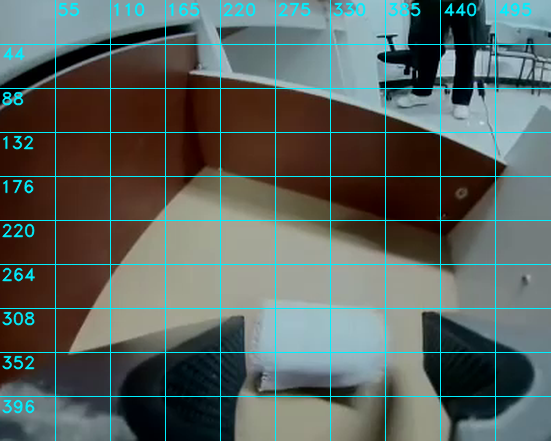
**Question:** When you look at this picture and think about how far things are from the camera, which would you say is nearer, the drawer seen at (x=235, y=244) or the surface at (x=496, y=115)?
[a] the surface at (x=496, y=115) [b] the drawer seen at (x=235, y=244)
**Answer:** [b]

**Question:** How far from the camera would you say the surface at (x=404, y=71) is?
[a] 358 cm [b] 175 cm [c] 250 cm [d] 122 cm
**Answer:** [b]

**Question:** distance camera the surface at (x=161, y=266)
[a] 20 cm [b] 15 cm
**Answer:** [b]

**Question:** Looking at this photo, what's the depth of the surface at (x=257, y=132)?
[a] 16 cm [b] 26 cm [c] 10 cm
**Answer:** [a]

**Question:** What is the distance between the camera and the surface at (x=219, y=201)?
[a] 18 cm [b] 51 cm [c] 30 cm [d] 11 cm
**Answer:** [a]

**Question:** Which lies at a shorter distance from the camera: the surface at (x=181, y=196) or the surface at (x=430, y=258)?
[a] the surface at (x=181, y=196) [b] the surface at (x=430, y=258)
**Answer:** [b]

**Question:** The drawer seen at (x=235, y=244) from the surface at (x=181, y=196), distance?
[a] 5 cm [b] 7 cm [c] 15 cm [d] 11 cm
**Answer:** [b]

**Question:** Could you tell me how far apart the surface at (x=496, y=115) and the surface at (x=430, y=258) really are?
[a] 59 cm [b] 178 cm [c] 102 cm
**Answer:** [b]

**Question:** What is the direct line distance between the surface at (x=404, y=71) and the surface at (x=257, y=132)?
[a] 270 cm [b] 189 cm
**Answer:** [a]

